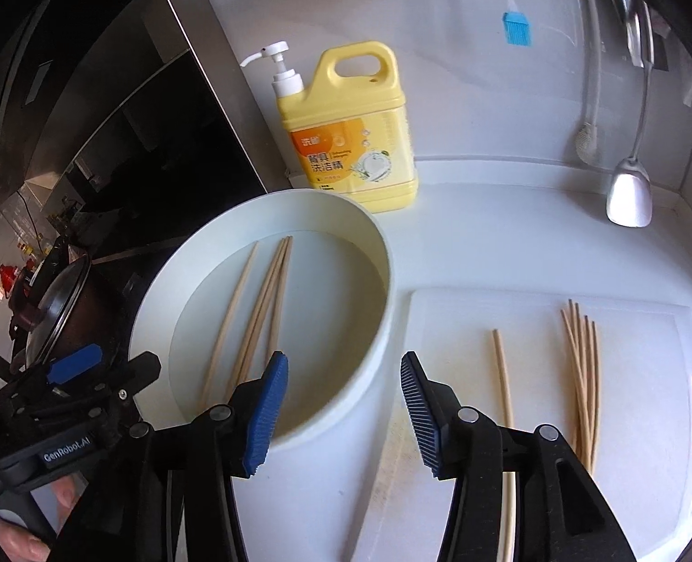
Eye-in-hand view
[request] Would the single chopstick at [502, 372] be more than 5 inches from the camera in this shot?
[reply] Yes
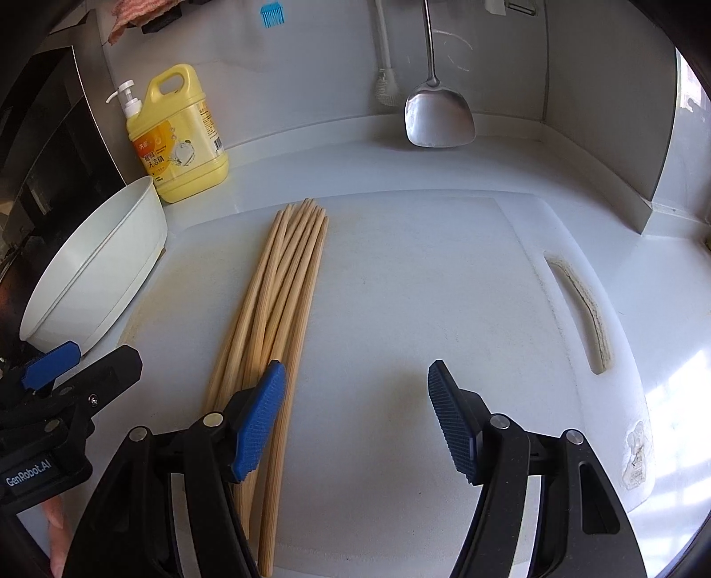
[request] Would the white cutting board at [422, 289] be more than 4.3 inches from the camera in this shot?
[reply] Yes
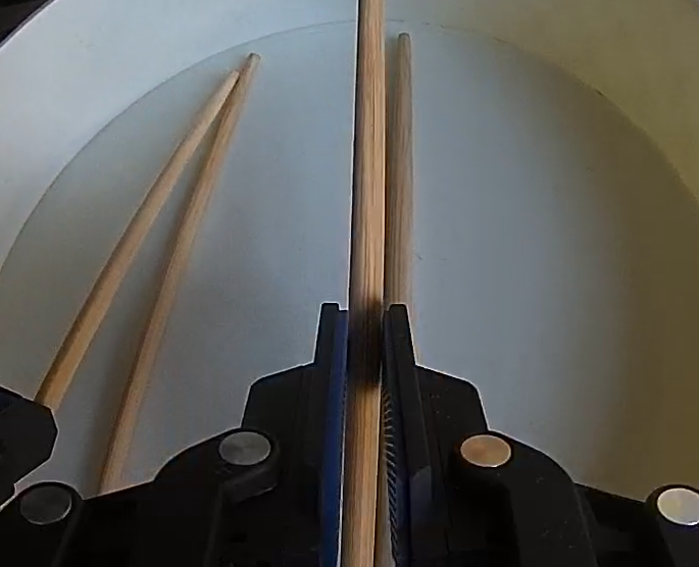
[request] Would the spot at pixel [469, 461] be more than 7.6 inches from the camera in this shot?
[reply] No
